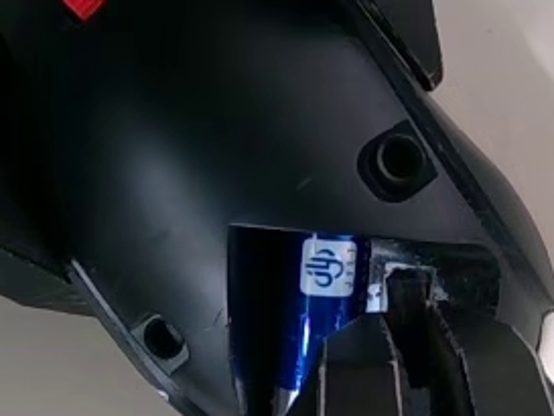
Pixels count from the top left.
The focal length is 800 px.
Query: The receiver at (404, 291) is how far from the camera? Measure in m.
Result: 0.104
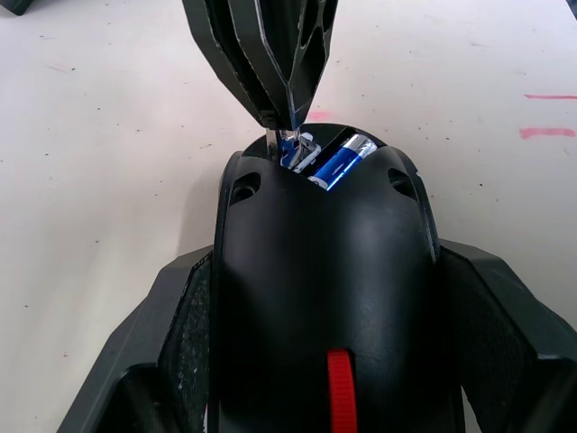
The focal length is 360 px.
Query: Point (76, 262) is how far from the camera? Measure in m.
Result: 0.112
